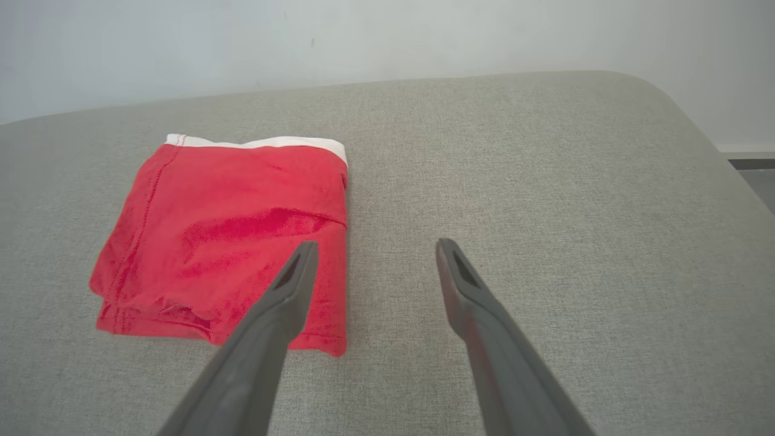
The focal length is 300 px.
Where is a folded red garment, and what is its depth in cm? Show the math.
Pixel: (230, 230)
Endpoints: (107, 240), (346, 248)
Apparent size = √((346 - 107)² + (248 - 240)²) = 239 px
Actual size ≈ 17.0 cm
Depth = focal length · actual size / apparent size = 300 · 17.0 / 239 = 21.3 cm
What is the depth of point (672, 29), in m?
0.434
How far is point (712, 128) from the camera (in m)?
0.570
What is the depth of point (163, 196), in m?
0.214
